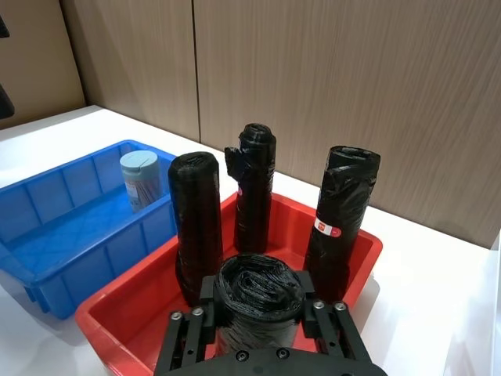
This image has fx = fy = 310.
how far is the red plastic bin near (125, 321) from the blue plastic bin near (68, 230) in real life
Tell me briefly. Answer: Somewhere around 198 millimetres.
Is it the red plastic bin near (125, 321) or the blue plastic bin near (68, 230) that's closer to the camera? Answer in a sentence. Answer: It looks like the red plastic bin is nearer.
